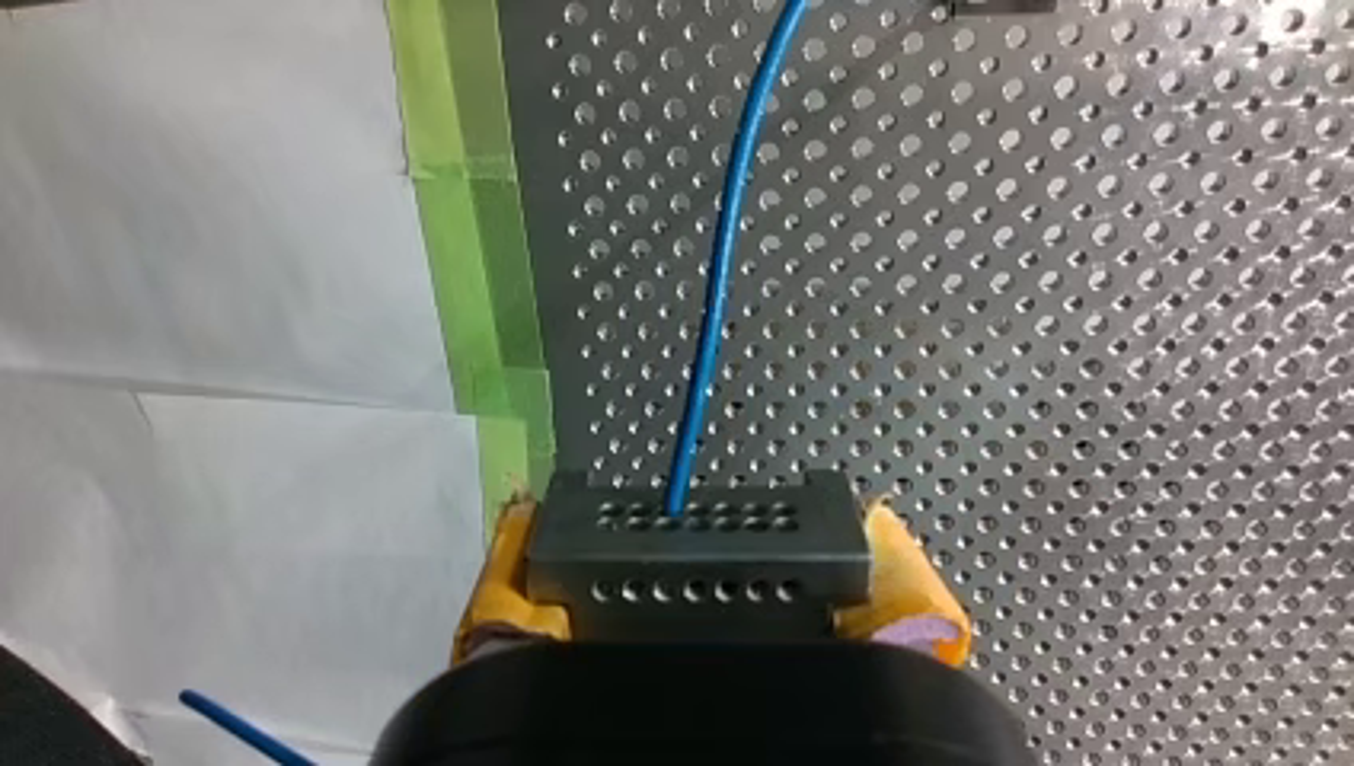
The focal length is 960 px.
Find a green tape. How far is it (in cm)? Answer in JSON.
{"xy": [480, 240], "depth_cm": 45.2}
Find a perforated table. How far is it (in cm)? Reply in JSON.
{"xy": [1119, 320], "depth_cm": 42.1}
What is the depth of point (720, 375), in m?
0.459
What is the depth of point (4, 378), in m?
0.540
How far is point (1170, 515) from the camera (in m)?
0.452
